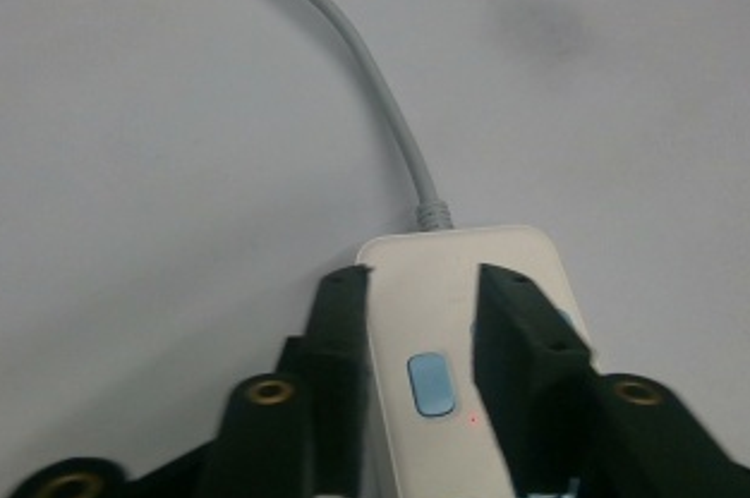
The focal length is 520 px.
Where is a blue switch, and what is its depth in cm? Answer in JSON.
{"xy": [427, 365], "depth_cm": 15.1}
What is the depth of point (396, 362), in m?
0.151
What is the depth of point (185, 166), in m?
0.202
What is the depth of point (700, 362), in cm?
20.0
